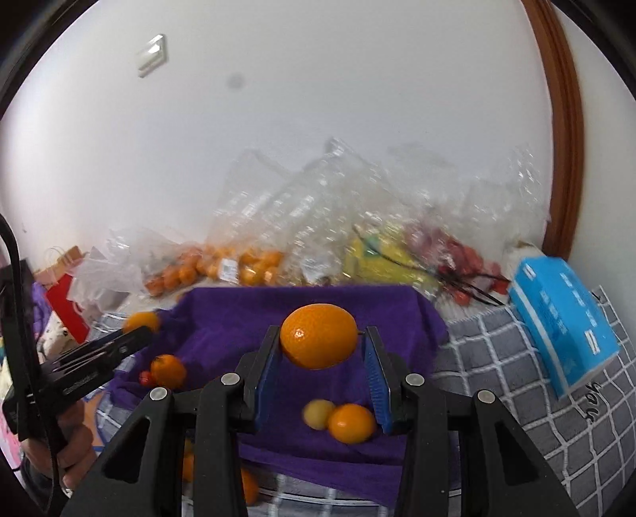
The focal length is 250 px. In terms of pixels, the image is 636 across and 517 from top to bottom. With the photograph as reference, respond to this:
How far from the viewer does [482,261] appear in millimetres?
288

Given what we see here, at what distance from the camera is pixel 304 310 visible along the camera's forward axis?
0.375ft

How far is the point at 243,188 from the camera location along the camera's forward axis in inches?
14.17

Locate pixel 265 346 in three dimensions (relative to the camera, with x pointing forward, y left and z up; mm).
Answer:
(100, 24, -32)

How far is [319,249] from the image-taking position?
1.154 ft

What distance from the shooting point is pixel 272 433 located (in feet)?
0.601

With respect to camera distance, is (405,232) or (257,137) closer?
(405,232)

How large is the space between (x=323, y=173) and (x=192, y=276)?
316 mm

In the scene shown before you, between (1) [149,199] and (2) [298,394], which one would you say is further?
(1) [149,199]

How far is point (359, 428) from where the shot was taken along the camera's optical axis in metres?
0.155

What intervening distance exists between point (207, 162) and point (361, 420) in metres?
0.467

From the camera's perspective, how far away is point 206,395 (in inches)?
2.61

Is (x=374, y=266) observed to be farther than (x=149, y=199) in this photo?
No

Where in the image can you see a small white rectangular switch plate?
(152,54)

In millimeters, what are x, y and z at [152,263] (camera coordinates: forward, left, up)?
(361, 303, 14)

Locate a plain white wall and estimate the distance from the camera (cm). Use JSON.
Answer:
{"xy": [318, 119], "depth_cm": 33.9}

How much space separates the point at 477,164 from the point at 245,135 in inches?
15.94

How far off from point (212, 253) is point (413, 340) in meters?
0.383

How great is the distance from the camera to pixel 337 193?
0.335 meters
